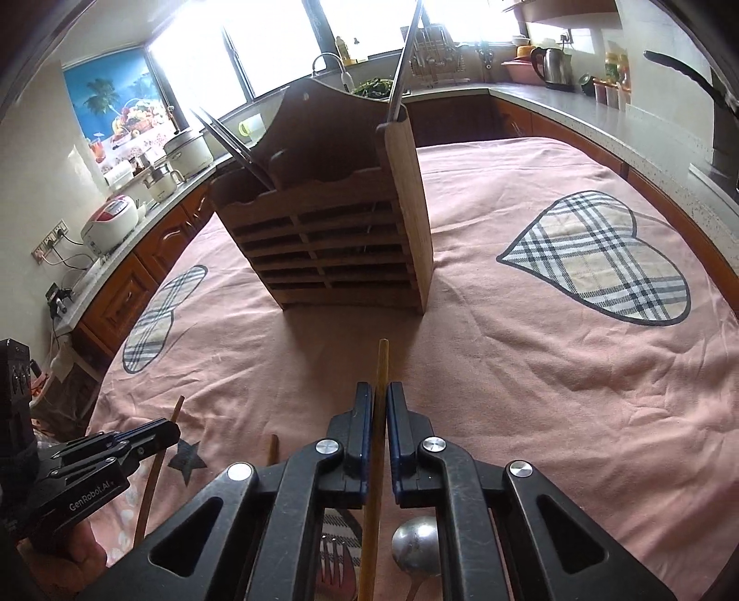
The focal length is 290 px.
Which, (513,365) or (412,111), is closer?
(513,365)

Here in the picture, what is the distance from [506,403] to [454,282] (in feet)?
0.369

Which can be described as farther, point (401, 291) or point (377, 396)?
point (401, 291)

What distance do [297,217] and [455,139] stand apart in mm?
1225

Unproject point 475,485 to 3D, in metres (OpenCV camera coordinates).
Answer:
(0.026, 0.044, 0.061)

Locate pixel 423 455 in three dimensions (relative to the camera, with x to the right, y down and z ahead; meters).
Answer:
(0.014, 0.042, 0.078)

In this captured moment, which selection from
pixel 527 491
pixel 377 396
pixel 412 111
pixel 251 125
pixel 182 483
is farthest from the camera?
pixel 251 125

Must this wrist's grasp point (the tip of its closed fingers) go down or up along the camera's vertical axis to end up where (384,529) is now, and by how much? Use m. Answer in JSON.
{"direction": "down", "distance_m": 0.077}

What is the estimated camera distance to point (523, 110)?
0.618 metres

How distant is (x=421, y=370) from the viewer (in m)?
0.183

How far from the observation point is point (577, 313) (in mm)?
171

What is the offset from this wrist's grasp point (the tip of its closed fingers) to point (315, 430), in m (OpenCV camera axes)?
(-0.040, 0.037, 0.044)

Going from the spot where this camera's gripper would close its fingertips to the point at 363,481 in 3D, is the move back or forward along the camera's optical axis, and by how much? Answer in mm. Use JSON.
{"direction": "back", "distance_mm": 58}

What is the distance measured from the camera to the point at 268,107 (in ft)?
4.643

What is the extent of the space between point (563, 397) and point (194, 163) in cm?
186.8

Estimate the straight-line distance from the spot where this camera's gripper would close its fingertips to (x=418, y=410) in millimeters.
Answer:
47

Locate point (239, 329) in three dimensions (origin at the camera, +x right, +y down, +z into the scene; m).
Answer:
(-0.135, 0.012, 0.261)

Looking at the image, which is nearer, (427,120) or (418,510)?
(418,510)

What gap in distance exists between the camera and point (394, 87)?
0.456 ft

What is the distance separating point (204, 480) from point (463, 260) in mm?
286

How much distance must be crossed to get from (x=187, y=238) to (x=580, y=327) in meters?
1.431

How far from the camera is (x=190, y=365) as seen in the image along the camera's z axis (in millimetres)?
247

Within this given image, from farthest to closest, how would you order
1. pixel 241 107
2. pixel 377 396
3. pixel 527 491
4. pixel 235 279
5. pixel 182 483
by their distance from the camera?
1. pixel 241 107
2. pixel 235 279
3. pixel 182 483
4. pixel 377 396
5. pixel 527 491

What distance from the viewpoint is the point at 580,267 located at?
19.6cm

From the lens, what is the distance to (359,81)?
4.081ft

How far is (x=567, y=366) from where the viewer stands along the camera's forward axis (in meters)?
0.149

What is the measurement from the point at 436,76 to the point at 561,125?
42.59 inches
